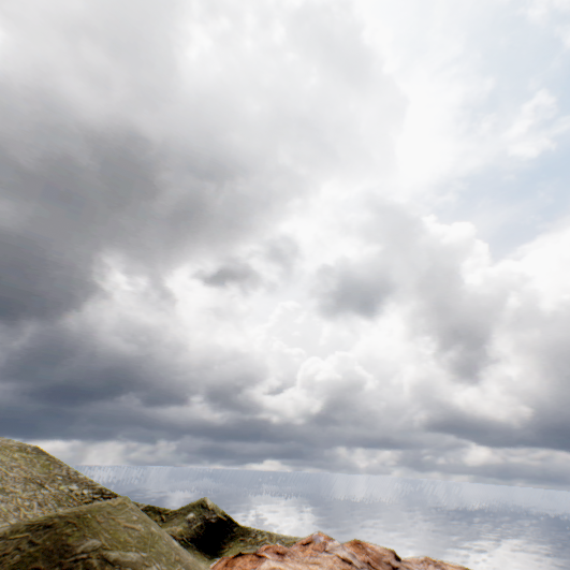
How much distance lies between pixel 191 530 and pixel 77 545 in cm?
2227

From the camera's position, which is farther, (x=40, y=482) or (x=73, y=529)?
(x=40, y=482)

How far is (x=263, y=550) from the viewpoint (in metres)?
29.3

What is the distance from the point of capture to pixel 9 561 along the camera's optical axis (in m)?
18.7

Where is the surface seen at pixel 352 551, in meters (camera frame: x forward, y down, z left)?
(32.94, 25.84, -6.76)

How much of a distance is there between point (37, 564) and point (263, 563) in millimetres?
14694

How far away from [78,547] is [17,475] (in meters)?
33.3

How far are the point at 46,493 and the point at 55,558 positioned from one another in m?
30.8

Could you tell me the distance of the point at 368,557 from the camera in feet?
111

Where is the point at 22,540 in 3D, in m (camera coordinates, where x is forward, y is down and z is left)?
(20.16, 14.41, 14.62)

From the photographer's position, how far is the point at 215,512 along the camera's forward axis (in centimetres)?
4118

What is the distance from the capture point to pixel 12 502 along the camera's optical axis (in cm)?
3861

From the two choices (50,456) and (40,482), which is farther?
(50,456)

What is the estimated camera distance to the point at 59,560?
18.8 metres

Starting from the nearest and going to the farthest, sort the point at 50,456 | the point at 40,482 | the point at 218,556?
the point at 218,556 < the point at 40,482 < the point at 50,456

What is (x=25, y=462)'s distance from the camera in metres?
48.3

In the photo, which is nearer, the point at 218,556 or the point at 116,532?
the point at 116,532

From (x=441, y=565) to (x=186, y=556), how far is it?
31.8 m

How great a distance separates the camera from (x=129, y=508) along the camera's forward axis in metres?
24.4

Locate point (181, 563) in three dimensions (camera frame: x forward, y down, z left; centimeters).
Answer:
(2241, 1786, 643)

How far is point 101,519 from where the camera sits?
22.4m

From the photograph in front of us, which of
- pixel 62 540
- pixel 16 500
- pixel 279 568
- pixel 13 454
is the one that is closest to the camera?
pixel 62 540

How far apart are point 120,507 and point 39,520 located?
455 centimetres
